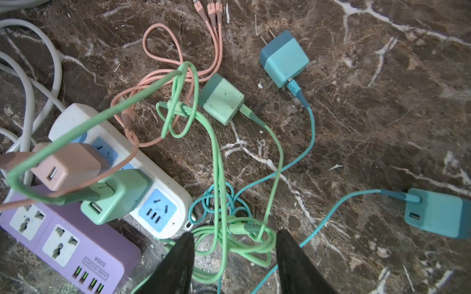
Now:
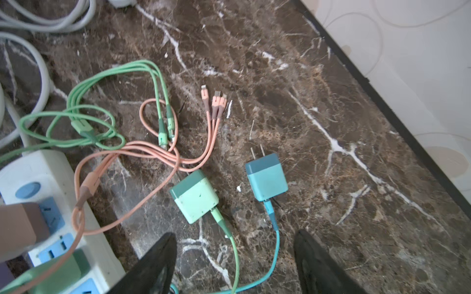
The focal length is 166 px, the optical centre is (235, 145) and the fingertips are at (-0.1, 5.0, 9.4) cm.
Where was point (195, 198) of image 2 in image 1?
[222, 98]
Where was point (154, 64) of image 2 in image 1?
out of view
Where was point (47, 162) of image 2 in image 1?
[84, 111]
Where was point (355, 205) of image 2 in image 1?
[384, 61]
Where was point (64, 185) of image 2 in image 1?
[105, 127]
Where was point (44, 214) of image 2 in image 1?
[98, 152]
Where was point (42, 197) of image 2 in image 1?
[91, 139]
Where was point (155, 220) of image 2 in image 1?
[192, 138]
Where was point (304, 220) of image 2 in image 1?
[333, 93]
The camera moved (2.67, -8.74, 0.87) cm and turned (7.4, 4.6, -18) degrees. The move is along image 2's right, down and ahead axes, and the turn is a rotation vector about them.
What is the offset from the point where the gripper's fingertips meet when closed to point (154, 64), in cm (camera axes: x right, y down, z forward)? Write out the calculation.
Match in image 1: out of view, so can't triangulate
Depth ≈ 23.2 cm
Right of the camera ≈ -11.3 cm
Down from the camera ≈ -10.6 cm
Offset = (right, down, depth) - fingertips = (-11.3, -10.6, 23.2) - (-0.1, 5.0, 9.4) = (-11.2, -15.6, 13.8) cm
Is that point where the fingertips would close? no
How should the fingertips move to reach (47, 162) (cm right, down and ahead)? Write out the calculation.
Match in image 1: (84, 111)
Lens distortion: small
Without the rotation = (84, 111) rotated by (-7.4, -4.6, 18) degrees = (80, 82)
Parallax in y = 82 - 162 = -80 px
Pixels from centre = 82 - 145 = -63 px
Depth = (focal length · move down - pixels from centre · move ahead) / parallax = (166 · (-8.74) - (-63) · 0.87) / (-80) = (-1450.84 - (-54.81)) / (-80) = -1396.03 / (-80) = 17.5 cm
Right of the camera = (x - centre x) · depth / focal length = (47 - 235) · 17.5 / 166 = -19.8 cm
Down from the camera = (y - centre y) · depth / focal length = (162 - 145) · 17.5 / 166 = 1.8 cm
Offset = (right, down, depth) - fingertips = (-19.8, 1.8, 17.5) - (-0.1, 5.0, 9.4) = (-19.7, -3.2, 8.1) cm
Is that point where the fingertips would close? no
